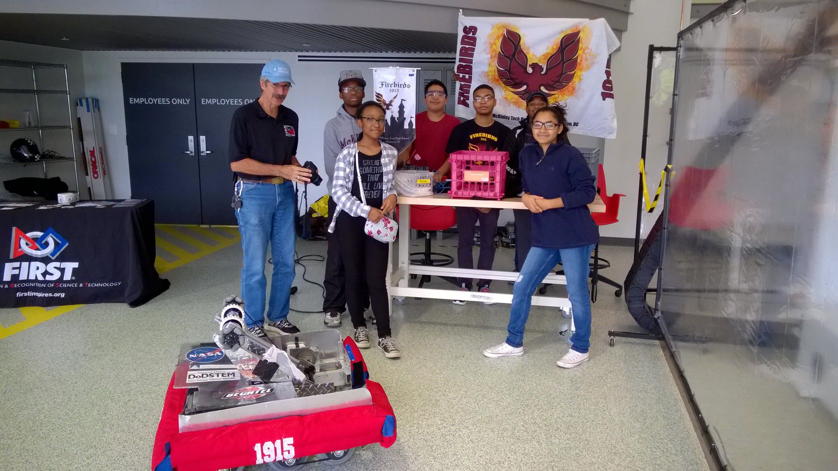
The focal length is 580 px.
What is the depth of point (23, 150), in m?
6.641
